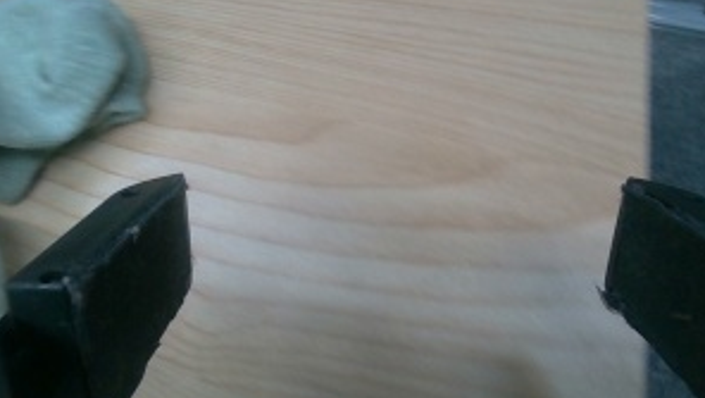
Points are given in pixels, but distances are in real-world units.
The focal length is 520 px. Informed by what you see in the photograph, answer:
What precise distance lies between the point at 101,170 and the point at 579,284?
142 millimetres

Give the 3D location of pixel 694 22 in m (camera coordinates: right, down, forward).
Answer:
(0.738, -0.381, 1.105)

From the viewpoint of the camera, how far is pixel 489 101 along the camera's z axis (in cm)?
16.9

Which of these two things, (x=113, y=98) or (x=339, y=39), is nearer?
(x=113, y=98)

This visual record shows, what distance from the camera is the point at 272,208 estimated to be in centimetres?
14.9

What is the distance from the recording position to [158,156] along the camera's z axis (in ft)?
0.530

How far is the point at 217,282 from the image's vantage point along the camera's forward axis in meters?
0.137

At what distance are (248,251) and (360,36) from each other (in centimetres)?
9.3

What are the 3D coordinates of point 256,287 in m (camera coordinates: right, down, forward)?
(-0.025, 0.023, 0.136)

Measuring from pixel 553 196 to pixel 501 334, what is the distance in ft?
0.148

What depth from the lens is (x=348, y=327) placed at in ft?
0.423

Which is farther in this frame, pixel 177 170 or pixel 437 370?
pixel 177 170

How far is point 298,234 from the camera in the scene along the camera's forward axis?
144mm

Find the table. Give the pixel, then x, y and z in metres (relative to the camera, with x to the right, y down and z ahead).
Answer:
(379, 134), at (0.009, -0.020, 0.163)

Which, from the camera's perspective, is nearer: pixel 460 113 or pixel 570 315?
pixel 570 315

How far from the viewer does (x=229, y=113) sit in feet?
0.559

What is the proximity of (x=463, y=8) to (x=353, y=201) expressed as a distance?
97 mm

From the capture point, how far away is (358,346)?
0.415 ft
